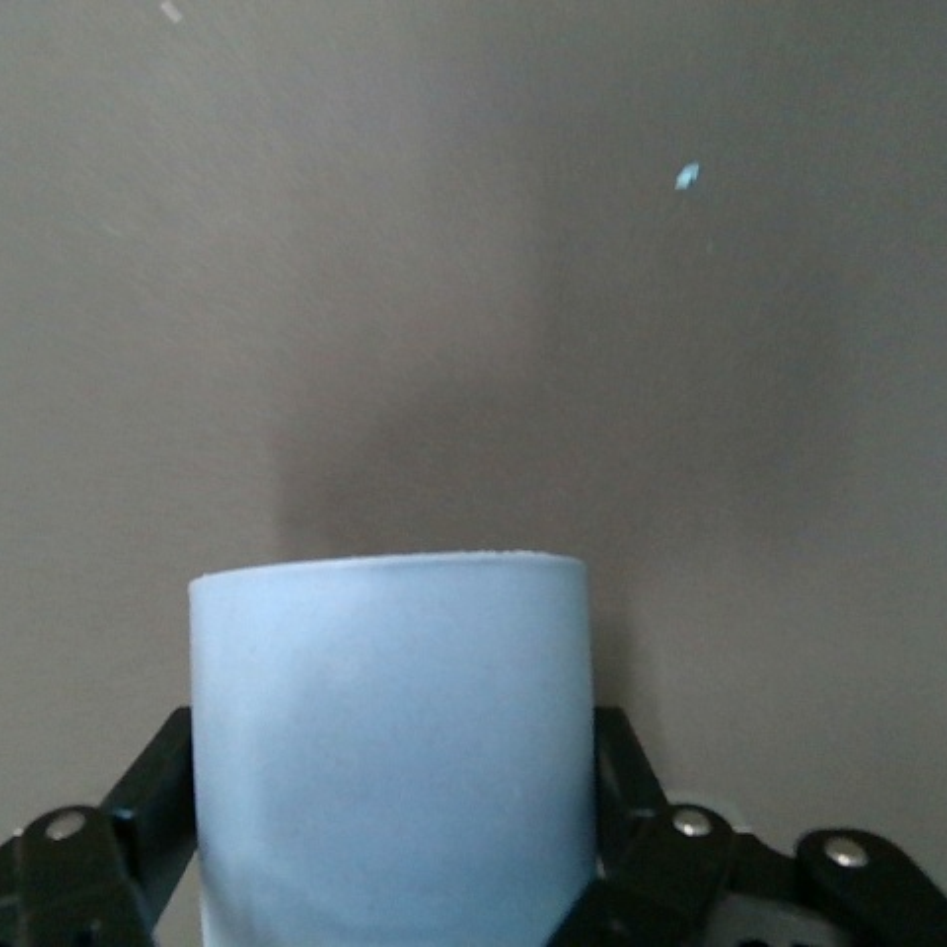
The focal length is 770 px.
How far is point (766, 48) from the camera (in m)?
0.208
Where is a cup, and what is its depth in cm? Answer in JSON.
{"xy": [393, 705], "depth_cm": 10.3}
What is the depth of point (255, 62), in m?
0.213
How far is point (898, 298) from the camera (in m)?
0.206
